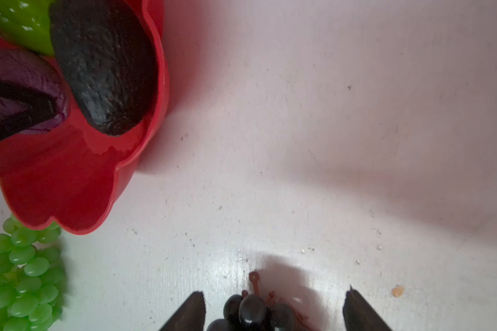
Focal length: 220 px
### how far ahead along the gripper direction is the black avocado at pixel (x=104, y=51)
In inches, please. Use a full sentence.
The axial distance from the jaws to the black avocado at pixel (x=104, y=51) is 3.7 in.

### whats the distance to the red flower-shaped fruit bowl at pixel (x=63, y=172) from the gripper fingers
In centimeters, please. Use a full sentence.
The red flower-shaped fruit bowl at pixel (x=63, y=172) is located 24.4 cm from the end effector's fingertips.

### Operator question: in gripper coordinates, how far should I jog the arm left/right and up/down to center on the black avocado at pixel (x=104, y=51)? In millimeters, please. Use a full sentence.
To line the gripper up with the black avocado at pixel (x=104, y=51) in its own frame, it should move 112 mm left and 94 mm up.

